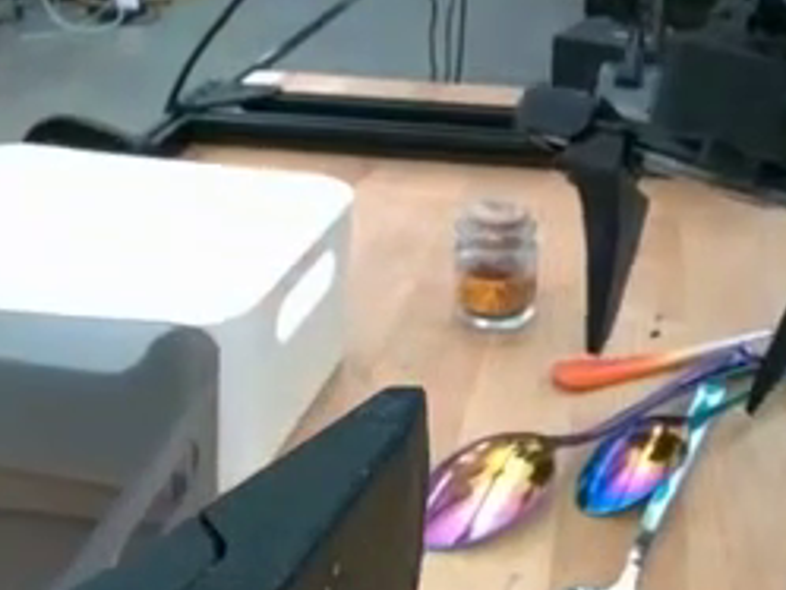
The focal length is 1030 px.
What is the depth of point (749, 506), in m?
0.39
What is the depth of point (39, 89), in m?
3.43
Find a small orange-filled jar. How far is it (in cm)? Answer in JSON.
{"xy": [500, 260], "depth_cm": 49.2}
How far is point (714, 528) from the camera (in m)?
0.38
